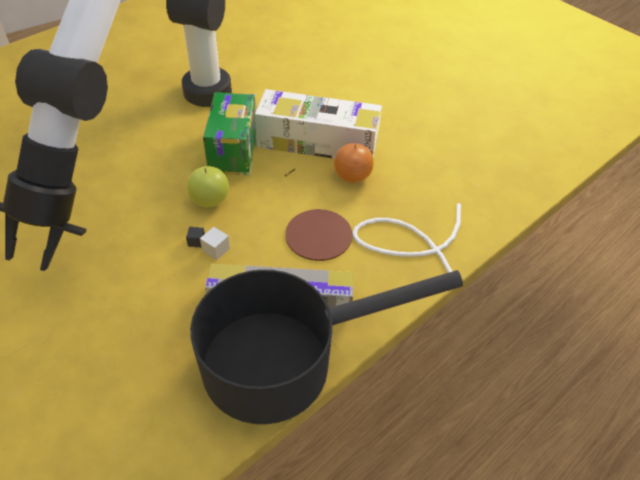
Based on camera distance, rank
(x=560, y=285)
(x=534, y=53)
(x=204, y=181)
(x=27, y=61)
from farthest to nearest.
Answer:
(x=560, y=285) > (x=534, y=53) > (x=204, y=181) > (x=27, y=61)

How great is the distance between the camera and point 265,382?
2.672 feet

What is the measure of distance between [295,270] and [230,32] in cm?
69.9

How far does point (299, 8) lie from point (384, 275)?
0.774 metres

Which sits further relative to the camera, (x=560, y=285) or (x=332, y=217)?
(x=560, y=285)

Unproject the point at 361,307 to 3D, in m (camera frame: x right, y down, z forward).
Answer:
(0.051, 0.082, 0.777)

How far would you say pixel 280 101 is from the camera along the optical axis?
3.575 ft

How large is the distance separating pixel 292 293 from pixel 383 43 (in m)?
0.726

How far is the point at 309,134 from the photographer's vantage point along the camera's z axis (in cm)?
107.5

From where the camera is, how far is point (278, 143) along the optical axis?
43.47 inches

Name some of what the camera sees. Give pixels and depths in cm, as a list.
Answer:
- box [231, 133]: 102.2 cm

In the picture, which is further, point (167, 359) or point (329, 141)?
point (329, 141)

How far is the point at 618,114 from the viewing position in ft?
3.956

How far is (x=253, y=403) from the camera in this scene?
73.7 cm

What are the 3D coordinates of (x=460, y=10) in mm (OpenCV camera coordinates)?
(319, -521, 1448)

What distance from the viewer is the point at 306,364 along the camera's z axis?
2.733ft

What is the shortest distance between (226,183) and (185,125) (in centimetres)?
22.0

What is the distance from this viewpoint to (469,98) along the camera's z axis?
1.229m
